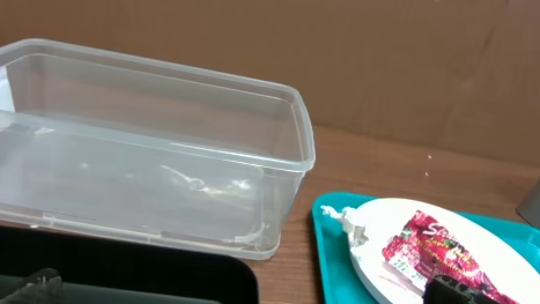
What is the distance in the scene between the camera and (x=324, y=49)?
1.870 feet

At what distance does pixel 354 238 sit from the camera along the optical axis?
13.00 inches

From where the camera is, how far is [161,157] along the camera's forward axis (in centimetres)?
27.6

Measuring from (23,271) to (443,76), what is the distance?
591 millimetres

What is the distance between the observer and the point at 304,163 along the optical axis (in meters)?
0.28

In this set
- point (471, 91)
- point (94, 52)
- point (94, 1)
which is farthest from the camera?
point (471, 91)

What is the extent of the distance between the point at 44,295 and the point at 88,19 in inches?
22.02

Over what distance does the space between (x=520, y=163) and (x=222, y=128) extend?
0.54 meters

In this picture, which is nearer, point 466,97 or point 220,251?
point 220,251

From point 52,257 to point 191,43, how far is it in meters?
0.39

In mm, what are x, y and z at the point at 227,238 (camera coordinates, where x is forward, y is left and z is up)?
(329, 38, -77)

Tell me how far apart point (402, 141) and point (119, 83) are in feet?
1.48

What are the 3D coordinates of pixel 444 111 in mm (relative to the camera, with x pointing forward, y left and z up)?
(622, -280, 65)

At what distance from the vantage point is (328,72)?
588mm

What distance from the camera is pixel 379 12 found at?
1.781 ft

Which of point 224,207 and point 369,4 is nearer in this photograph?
point 224,207

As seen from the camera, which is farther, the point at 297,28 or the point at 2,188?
the point at 297,28

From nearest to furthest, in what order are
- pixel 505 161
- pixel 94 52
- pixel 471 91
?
pixel 94 52 → pixel 471 91 → pixel 505 161

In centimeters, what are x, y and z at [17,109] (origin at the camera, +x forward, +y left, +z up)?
(39.1, 27.5, 4.7)

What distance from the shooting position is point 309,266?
34.2 cm

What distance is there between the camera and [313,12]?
1.778 ft

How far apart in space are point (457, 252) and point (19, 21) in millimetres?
642

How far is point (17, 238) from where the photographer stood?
9.69 inches
